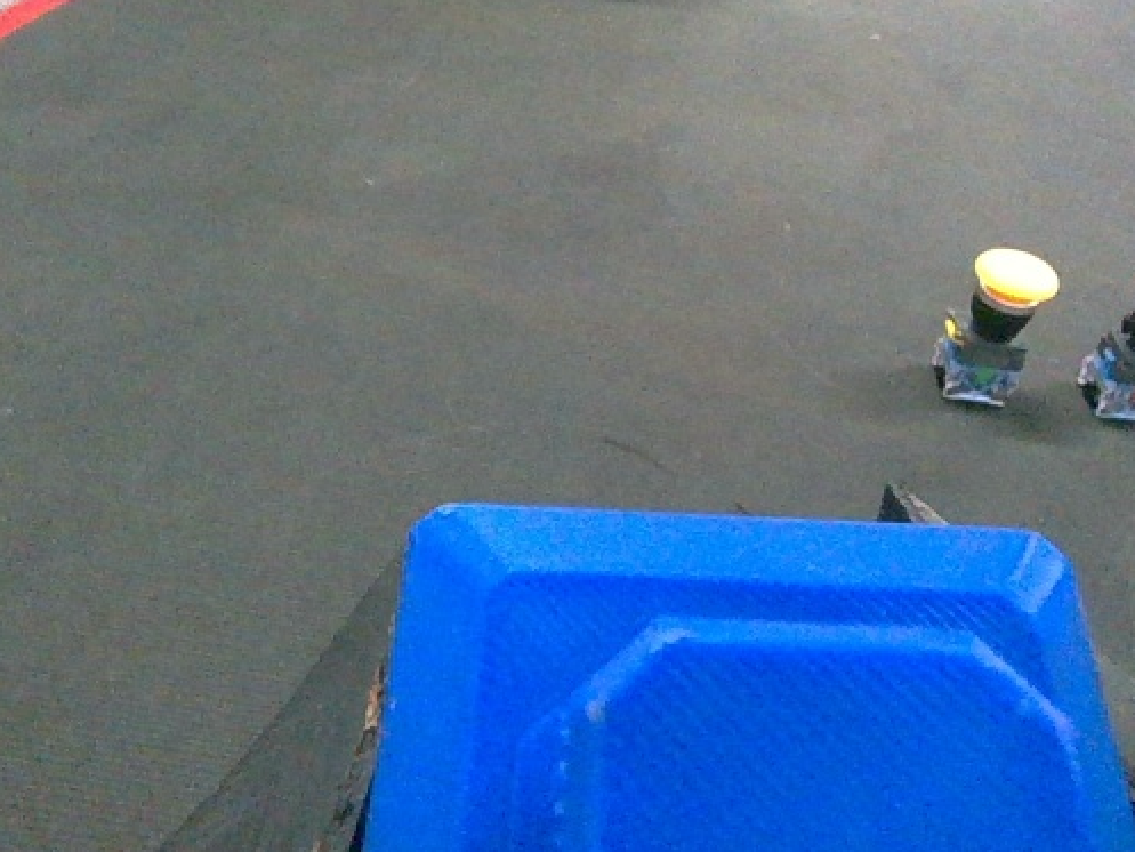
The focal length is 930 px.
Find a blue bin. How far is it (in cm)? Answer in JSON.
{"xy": [624, 686], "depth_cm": 5.6}
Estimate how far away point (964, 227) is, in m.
0.650
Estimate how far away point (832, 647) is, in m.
0.060
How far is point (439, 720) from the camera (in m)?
0.060
